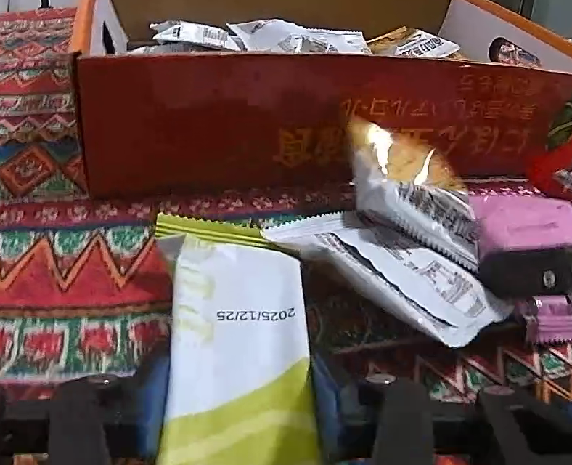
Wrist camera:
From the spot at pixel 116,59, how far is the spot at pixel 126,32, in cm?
22.8 cm
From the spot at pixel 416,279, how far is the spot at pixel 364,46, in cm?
29.3 cm
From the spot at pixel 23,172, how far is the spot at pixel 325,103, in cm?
15.2 cm
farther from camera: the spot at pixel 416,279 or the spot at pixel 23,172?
The spot at pixel 23,172
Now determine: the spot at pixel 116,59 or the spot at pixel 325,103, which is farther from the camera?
The spot at pixel 325,103
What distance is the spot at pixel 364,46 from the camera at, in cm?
42.4 cm
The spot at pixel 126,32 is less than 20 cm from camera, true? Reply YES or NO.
NO
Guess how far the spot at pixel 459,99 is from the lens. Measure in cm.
25.6 cm
